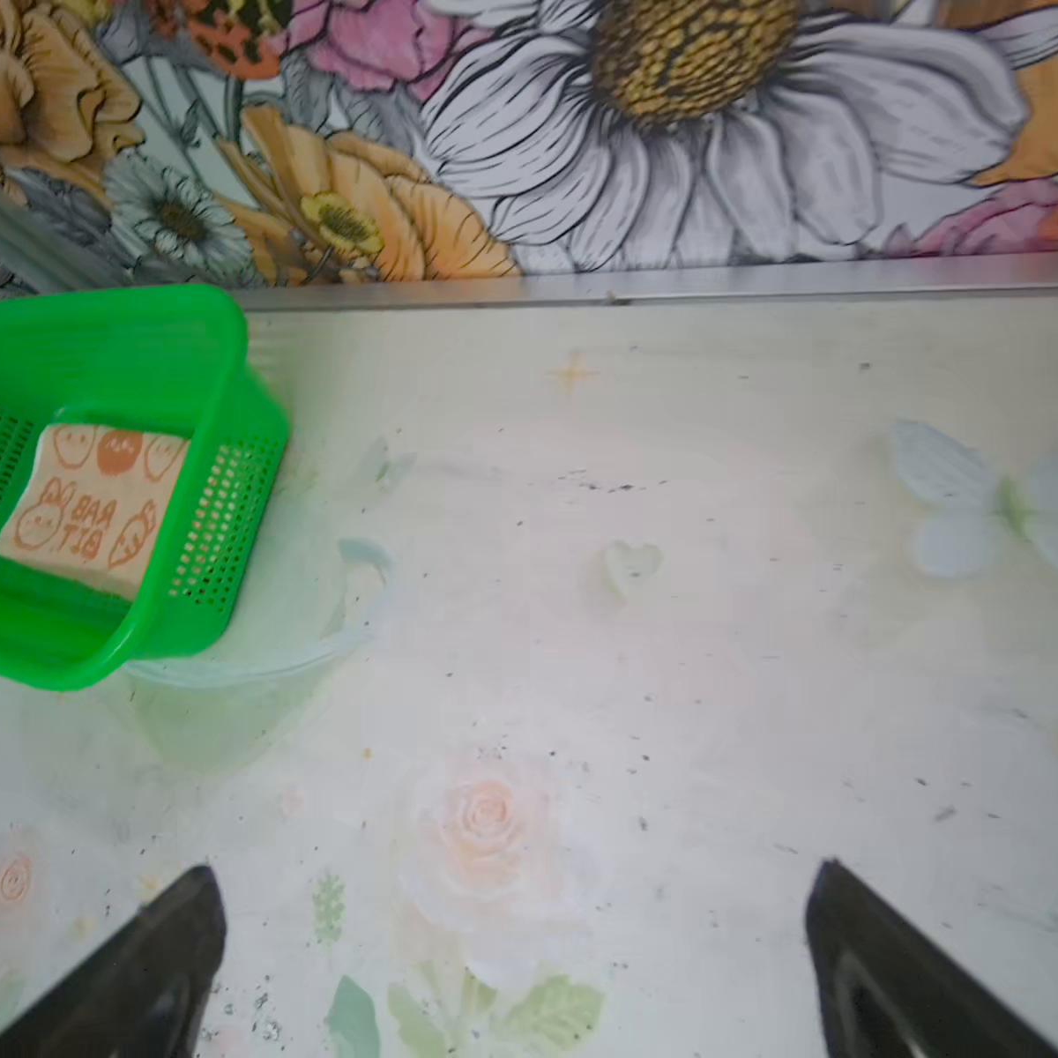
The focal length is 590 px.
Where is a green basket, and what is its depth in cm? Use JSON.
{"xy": [115, 358], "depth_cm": 50.6}
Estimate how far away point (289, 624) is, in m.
0.422
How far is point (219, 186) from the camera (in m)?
0.469
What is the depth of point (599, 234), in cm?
41.2
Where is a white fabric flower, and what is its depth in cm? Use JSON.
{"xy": [650, 134], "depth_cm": 33.6}
